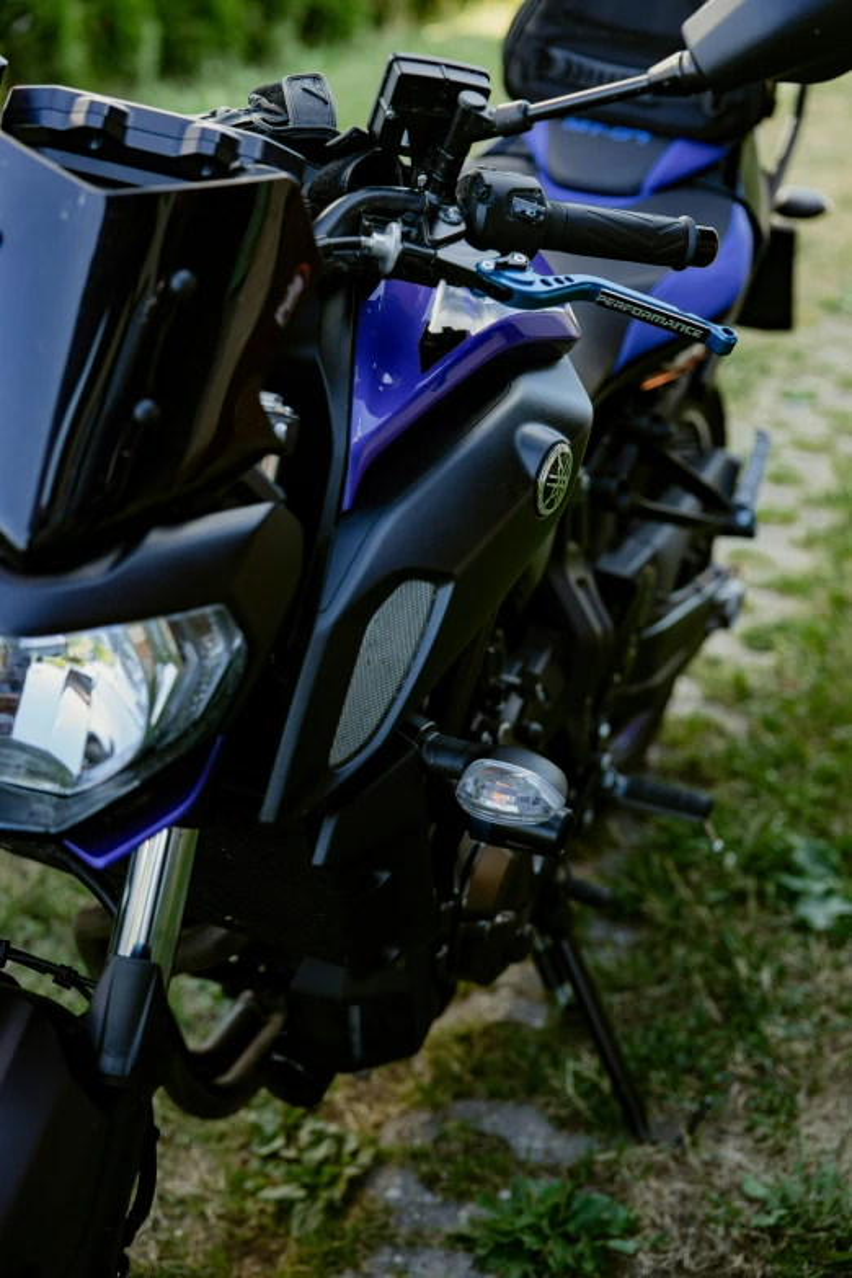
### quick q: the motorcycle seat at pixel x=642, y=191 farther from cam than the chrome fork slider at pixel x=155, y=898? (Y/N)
Y

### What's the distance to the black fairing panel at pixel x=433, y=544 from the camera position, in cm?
149.5 cm

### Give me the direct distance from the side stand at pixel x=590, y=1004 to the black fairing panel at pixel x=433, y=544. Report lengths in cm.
75.8 cm

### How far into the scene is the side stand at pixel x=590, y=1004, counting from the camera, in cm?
211.3 cm

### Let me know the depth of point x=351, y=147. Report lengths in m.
1.578 m

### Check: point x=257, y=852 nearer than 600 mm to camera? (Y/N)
N

